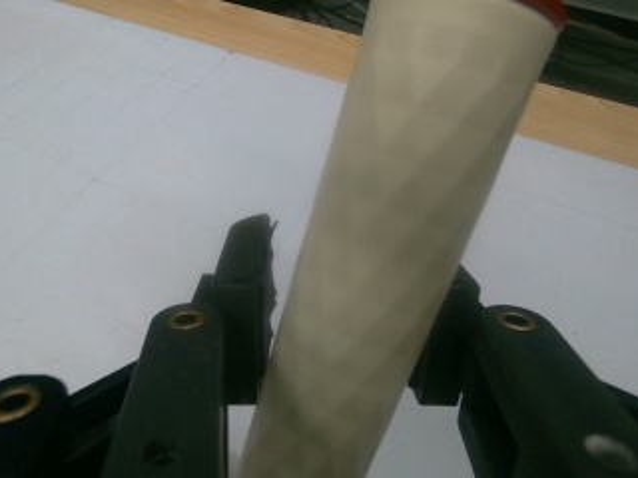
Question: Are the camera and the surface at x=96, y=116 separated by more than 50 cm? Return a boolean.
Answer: False

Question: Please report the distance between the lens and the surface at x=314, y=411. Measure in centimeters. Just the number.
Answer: 7.9

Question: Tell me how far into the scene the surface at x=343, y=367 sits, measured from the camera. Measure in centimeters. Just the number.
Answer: 7.5

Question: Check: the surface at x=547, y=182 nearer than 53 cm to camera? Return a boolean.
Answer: True

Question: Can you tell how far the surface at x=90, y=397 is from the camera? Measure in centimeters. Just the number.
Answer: 6.4

